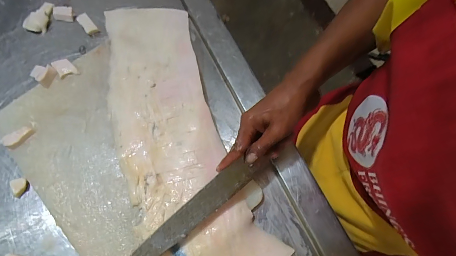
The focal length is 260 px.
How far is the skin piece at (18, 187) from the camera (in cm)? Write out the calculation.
Opposite edges: (18, 177), (18, 198)
Real size: about 3.6 cm
Size in the image = 198 - 177 = 21 px
Depth = focal length * real size / size in the image = 260 * 3.6 / 21 = 44.6 cm
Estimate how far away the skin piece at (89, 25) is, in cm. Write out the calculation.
Opposite edges: (79, 14), (94, 34)
Real size: about 5.3 cm
Size in the image = sqrt((94 - 79)^2 + (34 - 14)^2) = 25 px
Depth = focal length * real size / size in the image = 260 * 5.3 / 25 = 55.1 cm
